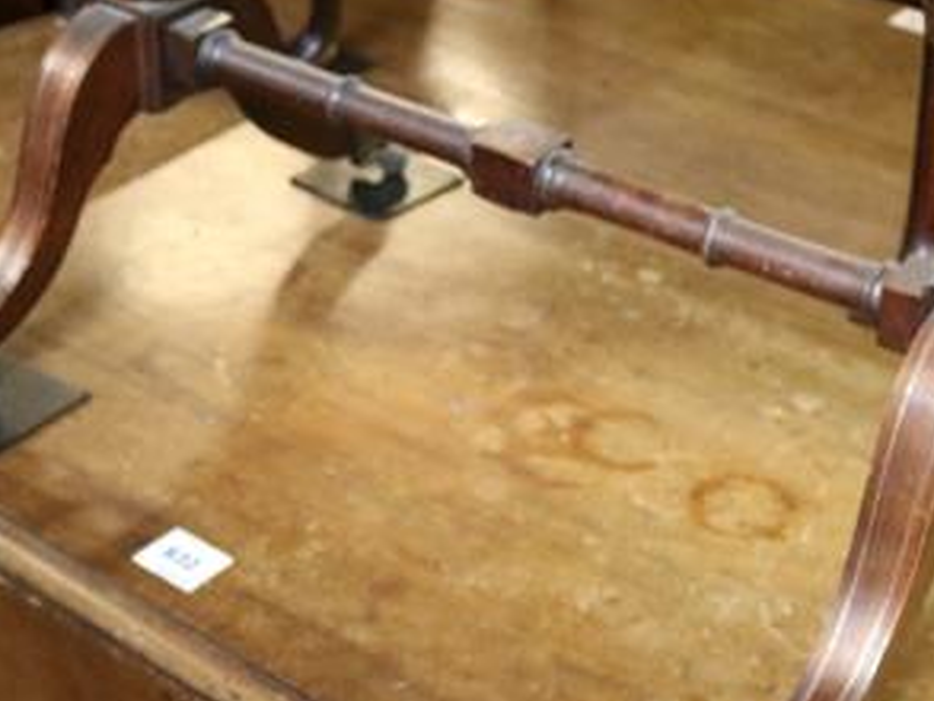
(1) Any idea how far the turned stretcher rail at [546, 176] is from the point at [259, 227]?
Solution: ~0.37 m
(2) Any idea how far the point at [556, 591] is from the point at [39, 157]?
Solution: ~0.41 m
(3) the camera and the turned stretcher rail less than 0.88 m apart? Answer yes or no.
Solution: no
